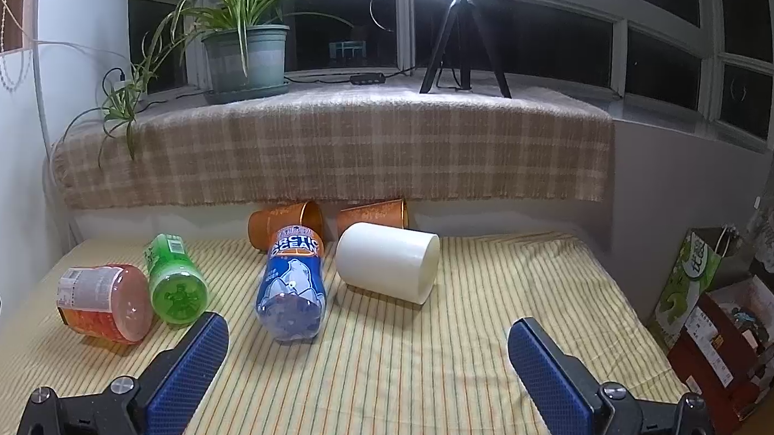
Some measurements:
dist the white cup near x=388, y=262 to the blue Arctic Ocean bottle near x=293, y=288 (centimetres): 10
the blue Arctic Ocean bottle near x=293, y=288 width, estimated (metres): 0.06
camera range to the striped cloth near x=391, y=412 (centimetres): 24
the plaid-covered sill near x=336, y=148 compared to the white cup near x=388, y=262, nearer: white cup
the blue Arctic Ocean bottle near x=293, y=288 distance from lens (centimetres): 29
